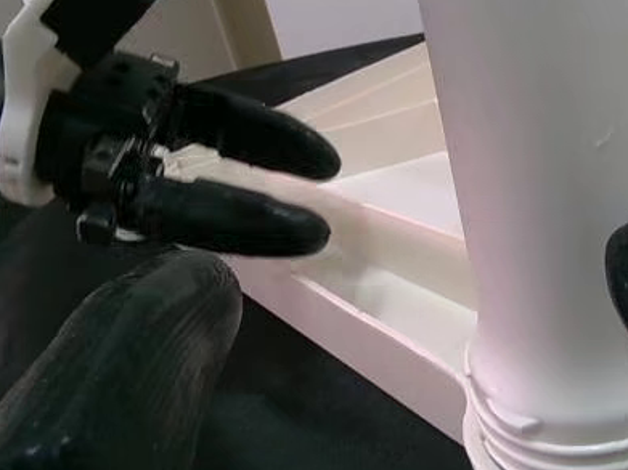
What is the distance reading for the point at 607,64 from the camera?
4.17 inches

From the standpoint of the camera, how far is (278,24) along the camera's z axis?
766mm

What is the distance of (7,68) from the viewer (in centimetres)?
21.0

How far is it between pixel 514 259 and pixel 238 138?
0.591 ft

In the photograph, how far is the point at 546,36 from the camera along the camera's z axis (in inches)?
4.04

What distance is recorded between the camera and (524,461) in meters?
0.142

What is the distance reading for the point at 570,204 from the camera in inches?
4.53

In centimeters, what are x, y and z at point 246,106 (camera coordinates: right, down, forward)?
(-2.8, -5.5, 27.9)

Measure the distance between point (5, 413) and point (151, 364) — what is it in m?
0.014

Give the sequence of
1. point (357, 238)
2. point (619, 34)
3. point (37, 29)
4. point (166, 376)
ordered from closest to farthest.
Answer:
point (166, 376) < point (619, 34) < point (37, 29) < point (357, 238)

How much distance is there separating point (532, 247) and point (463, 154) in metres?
0.022

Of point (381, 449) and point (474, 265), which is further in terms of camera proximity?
point (381, 449)

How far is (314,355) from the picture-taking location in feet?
0.904

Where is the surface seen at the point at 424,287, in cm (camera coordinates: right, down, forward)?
(4.8, 2.3, 27.8)

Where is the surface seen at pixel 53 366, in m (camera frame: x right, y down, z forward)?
(-0.026, 0.013, 0.068)

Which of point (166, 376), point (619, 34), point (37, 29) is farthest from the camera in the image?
point (37, 29)

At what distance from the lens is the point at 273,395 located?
10.21 inches

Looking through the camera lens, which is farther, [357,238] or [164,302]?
[357,238]

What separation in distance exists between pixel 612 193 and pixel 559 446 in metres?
0.056

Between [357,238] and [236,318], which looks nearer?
[236,318]

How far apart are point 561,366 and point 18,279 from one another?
1.311 ft

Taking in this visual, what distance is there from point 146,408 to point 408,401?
173 millimetres

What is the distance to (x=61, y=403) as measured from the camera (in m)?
0.064
